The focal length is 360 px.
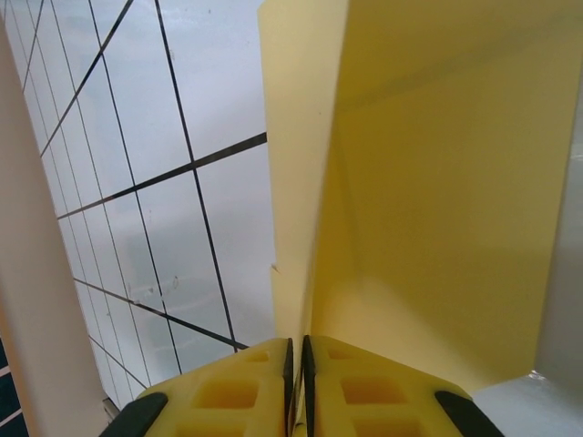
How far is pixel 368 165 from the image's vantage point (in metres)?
0.107

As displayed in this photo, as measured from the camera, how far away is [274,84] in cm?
12.9

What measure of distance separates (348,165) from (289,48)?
0.149ft

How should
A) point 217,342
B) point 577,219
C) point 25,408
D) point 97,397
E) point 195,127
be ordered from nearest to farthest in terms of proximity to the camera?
point 577,219, point 195,127, point 217,342, point 25,408, point 97,397

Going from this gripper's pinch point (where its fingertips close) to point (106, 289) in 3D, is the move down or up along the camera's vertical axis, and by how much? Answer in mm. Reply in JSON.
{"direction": "down", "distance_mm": 45}

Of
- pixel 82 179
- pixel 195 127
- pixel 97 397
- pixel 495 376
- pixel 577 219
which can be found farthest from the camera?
pixel 97 397

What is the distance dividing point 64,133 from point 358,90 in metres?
0.413

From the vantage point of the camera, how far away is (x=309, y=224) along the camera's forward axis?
0.133 meters

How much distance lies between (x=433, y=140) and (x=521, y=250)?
3.3 centimetres

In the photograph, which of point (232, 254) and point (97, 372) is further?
point (97, 372)

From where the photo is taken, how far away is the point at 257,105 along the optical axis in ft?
0.458

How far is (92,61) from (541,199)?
0.311 metres

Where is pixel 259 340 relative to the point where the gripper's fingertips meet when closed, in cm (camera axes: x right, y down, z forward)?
(-1.8, 2.5, 8.6)

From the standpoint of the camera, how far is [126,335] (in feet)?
1.292

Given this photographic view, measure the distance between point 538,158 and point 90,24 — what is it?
0.301 m

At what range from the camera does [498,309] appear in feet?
0.288

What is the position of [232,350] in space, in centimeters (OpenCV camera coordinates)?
(-3.3, 7.3, 20.4)

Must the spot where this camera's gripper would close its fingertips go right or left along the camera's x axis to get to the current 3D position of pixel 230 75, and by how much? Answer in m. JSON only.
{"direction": "left", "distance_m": 0.027}

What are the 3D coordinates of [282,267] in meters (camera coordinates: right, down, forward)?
(-0.003, 0.019, 0.151)

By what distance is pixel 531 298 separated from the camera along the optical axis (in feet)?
0.268

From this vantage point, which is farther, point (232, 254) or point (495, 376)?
point (232, 254)

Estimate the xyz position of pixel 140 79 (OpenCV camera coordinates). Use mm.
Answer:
(-91, -86, 216)

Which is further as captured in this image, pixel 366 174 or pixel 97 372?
pixel 97 372

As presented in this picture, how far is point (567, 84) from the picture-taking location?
6.9 centimetres

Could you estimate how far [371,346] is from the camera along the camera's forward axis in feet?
0.400

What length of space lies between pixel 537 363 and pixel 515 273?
0.072 ft

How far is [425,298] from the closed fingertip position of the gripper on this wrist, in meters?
0.040
